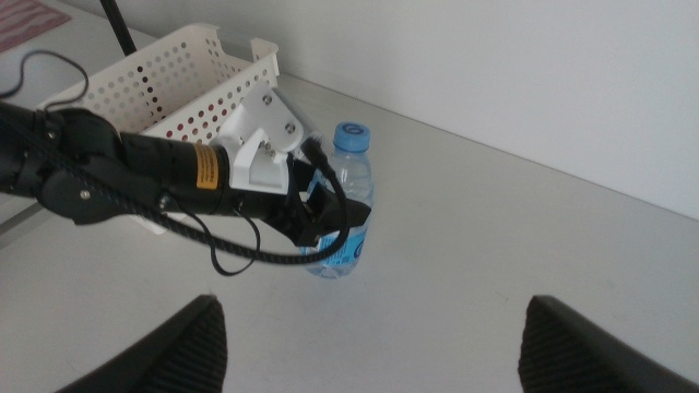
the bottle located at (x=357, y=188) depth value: 444 mm.
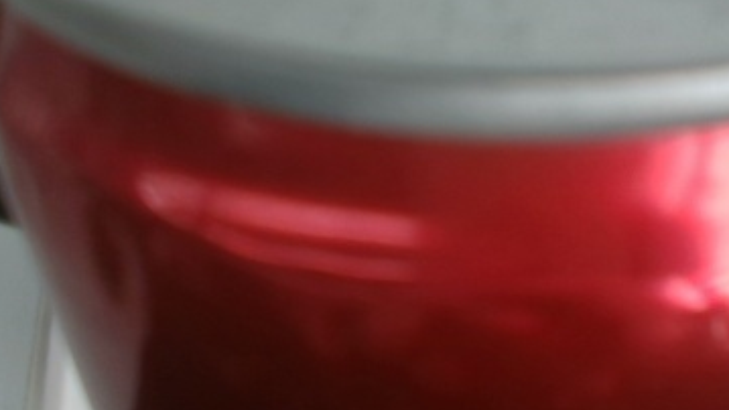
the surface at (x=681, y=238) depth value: 328 mm.
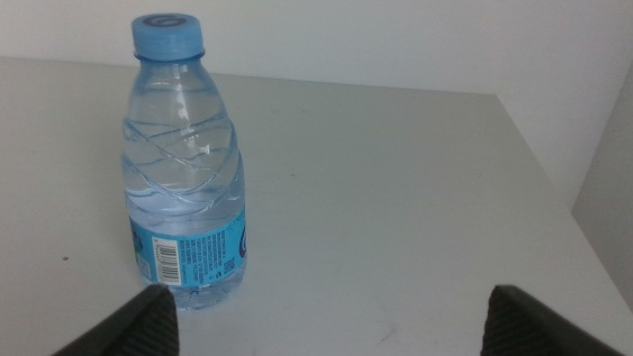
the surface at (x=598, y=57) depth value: 594 mm.
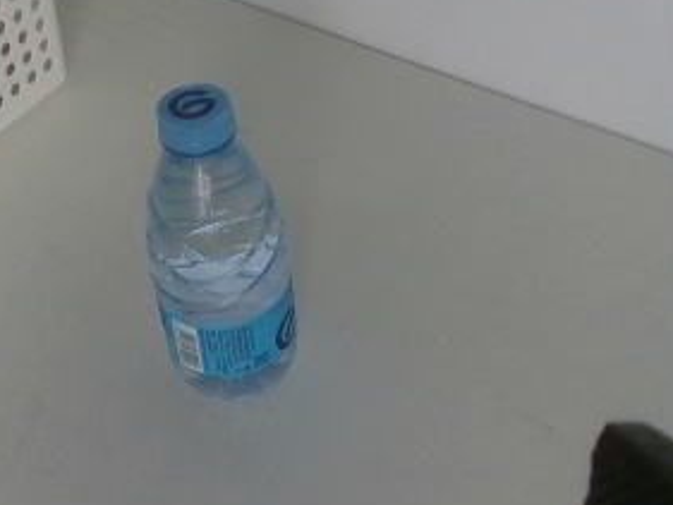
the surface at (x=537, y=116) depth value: 678 mm.
